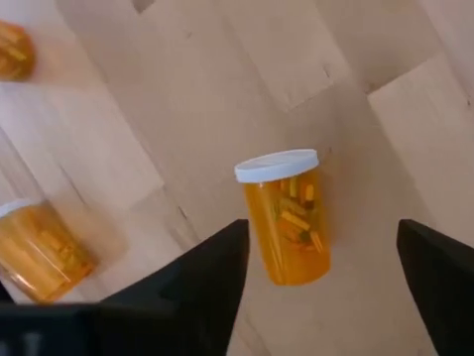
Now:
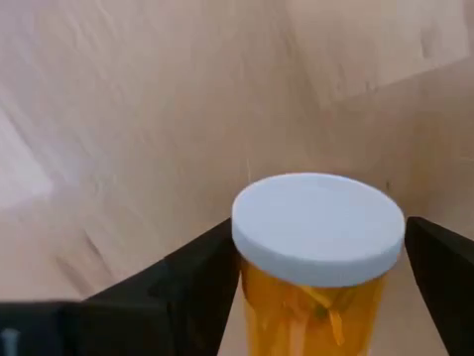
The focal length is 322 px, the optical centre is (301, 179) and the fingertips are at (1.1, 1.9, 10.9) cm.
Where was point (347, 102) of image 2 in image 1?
[296, 109]
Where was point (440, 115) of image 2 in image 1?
[347, 105]
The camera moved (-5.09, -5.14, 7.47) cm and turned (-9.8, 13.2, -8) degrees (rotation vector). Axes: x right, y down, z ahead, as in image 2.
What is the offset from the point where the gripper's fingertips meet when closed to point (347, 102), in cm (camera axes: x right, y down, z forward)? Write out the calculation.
In image 1: (296, 109)
Lens distortion: small
With the camera's turn undone = (296, 109) rotated by (9.8, -13.2, 8) degrees = (233, 40)
Shift in x = 233 − 347 = -114 px
Pixels from centre = 233 − 301 = -68 px
Depth = (focal length × move right − pixels from centre × move ahead) ÷ shift = (322 × (-5.09) − (-68) × 7.47) ÷ (-114) = (-1638.98 − (-507.96)) ÷ (-114) = -1131.02 ÷ (-114) = 9.9 cm
Right of the camera = (x − centre x) × depth ÷ focal length = (347 − 301) × 9.9 ÷ 322 = 1.4 cm
Down from the camera = (y − centre y) × depth ÷ focal length = (102 − 179) × 9.9 ÷ 322 = -2.4 cm
Offset = (right, down, depth) − fingertips = (1.4, -2.4, 9.9) − (1.1, 1.9, 10.9) = (0.3, -4.3, -1.0) cm
Is that point where the fingertips would close? no
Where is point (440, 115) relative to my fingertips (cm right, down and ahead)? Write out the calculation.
In image 1: (347, 105)
Lens distortion: small
With the camera's turn undone = (347, 105) rotated by (9.8, -13.2, 8) degrees = (287, 47)
Shift in x = 287 − 440 = -153 px
Pixels from centre = 287 − 301 = -14 px
Depth = (focal length × move right − pixels from centre × move ahead) ÷ shift = (322 × (-5.09) − (-14) × 7.47) ÷ (-153) = (-1638.98 − (-104.58)) ÷ (-153) = -1534.4 ÷ (-153) = 10.0 cm
Right of the camera = (x − centre x) × depth ÷ focal length = (440 − 301) × 10.0 ÷ 322 = 4.3 cm
Down from the camera = (y − centre y) × depth ÷ focal length = (115 − 179) × 10.0 ÷ 322 = -2.0 cm
Offset = (right, down, depth) − fingertips = (4.3, -2.0, 10.0) − (1.1, 1.9, 10.9) = (3.2, -3.9, -0.9) cm
Is that point where the fingertips would close? no
